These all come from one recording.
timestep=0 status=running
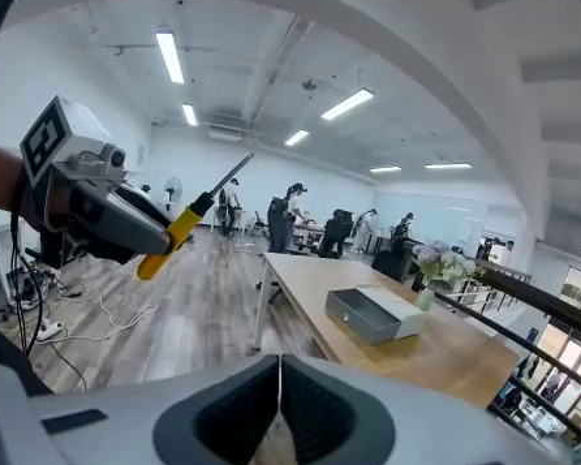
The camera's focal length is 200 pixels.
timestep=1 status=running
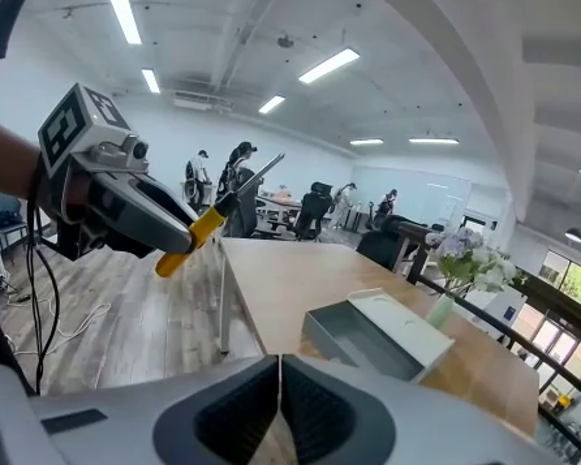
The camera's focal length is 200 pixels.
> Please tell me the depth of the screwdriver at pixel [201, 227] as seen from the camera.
Around 0.16 m
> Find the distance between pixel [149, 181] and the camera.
Around 0.18 m
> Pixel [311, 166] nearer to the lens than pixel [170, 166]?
No
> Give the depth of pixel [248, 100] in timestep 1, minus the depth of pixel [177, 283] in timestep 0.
2.55 m
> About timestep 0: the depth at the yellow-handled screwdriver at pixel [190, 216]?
Around 0.16 m
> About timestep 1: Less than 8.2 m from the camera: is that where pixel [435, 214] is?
Yes
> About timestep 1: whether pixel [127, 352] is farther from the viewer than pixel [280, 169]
No
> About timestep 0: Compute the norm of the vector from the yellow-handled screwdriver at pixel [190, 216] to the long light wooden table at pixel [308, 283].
Around 0.76 m
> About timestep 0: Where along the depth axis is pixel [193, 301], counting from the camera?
Around 1.77 m
